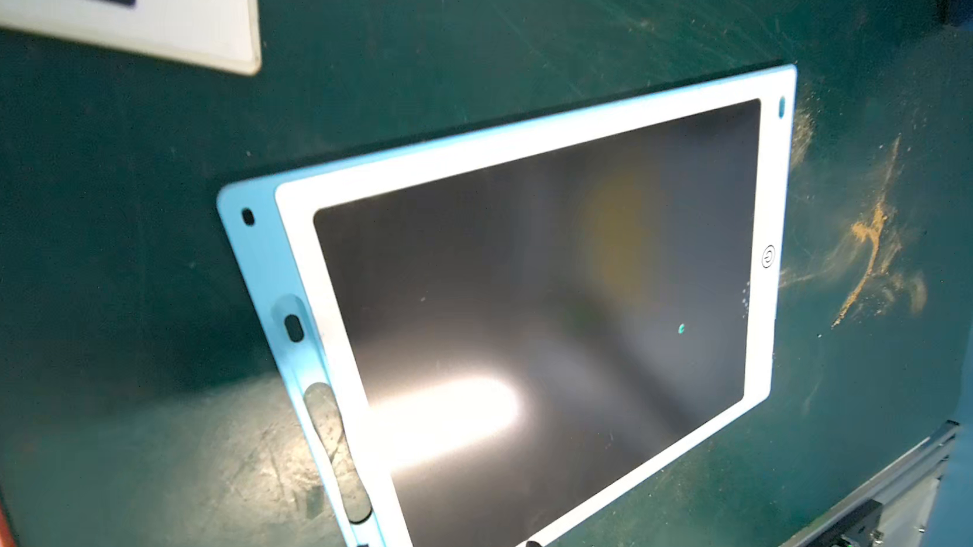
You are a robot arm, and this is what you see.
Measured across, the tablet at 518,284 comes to 19.3 cm.
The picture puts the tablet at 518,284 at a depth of 16.5 cm.
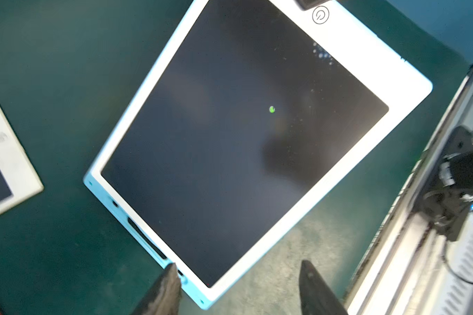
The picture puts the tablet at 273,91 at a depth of 19.1 cm.
